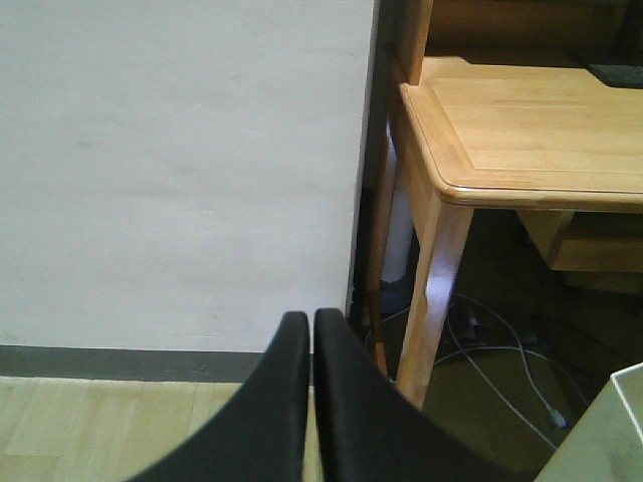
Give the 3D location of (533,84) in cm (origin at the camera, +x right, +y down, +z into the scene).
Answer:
(34.6, -20.9, 77.8)

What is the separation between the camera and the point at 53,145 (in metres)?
0.829

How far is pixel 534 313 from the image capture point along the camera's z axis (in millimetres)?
1434

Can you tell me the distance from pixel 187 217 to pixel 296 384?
85.9cm

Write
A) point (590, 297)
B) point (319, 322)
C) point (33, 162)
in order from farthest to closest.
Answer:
point (590, 297), point (33, 162), point (319, 322)

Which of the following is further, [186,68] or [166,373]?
[166,373]

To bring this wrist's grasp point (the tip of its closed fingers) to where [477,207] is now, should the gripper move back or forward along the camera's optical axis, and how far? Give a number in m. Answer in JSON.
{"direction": "forward", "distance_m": 0.397}

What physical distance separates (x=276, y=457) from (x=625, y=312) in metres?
1.676

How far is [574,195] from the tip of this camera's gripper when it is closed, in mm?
489

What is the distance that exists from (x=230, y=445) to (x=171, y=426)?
1.134 m

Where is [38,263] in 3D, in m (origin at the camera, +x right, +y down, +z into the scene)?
(-0.534, 0.087, 0.983)

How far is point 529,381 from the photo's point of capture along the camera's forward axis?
49.09 inches

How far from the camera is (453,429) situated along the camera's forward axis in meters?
1.135

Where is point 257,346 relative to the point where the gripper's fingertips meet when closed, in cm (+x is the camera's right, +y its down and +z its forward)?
(-12.0, 25.8, 100.2)

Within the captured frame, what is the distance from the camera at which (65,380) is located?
117.1cm

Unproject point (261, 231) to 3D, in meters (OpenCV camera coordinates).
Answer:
(-0.092, 0.022, 0.930)

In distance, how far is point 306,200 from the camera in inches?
34.92

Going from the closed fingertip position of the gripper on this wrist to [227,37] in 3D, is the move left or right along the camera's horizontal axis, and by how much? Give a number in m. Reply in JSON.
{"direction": "left", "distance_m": 0.121}

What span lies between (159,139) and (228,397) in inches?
25.32

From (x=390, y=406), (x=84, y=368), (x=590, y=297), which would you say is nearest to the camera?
(x=390, y=406)

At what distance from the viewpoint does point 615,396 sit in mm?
469

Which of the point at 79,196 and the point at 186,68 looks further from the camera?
the point at 79,196

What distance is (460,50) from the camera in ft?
3.017

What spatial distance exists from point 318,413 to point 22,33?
811mm

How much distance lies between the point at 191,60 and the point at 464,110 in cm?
40.3

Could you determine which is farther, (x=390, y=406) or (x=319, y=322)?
(x=319, y=322)

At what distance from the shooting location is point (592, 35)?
0.916 metres
